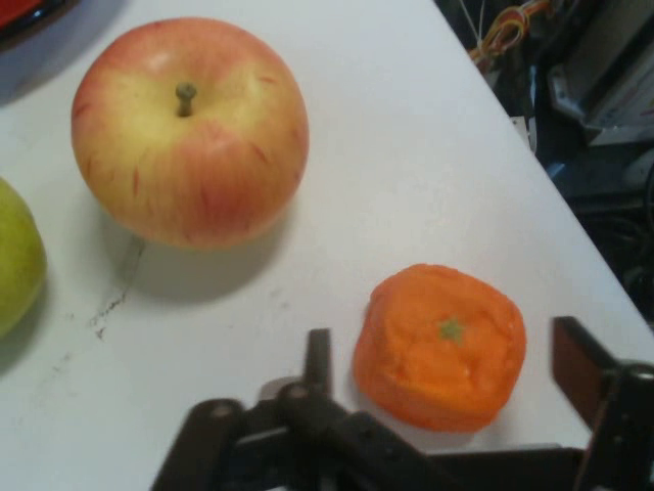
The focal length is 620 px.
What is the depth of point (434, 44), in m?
0.284
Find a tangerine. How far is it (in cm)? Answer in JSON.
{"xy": [439, 346], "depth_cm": 20.2}
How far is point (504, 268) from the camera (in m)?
0.256
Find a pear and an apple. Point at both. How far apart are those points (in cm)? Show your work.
Pear: at (15, 256), depth ≈ 20.4 cm
Apple: at (190, 133), depth ≈ 18.1 cm
Difference in the image plane ≈ 7.2 cm
Depth difference = 20.4 − 18.1 = 2.3 cm
Total distance = √(difference in the image plane² + depth difference²) = √(7.2² + 2.3²) = 7.6 cm
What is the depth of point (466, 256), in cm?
25.7
